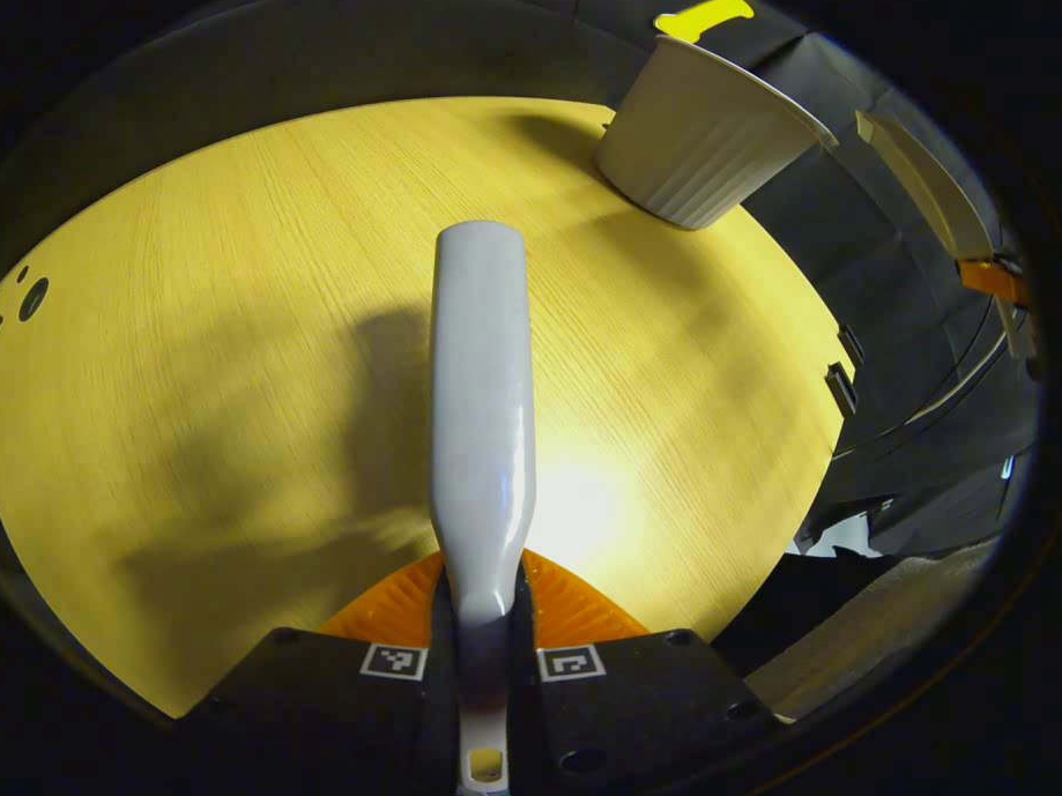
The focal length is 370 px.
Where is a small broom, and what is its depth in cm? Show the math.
Location: (482, 392)
Edge pixels: (432, 508), (534, 508)
Span in pixels = 534 - 432 = 102 px
Actual span ≈ 3.1 cm
Distance from the camera = focal length × actual span / span in pixels = 370 × 3.1 / 102 = 11.2 cm
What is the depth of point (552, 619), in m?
0.082
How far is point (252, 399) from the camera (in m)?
0.166
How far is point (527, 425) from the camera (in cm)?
11.3
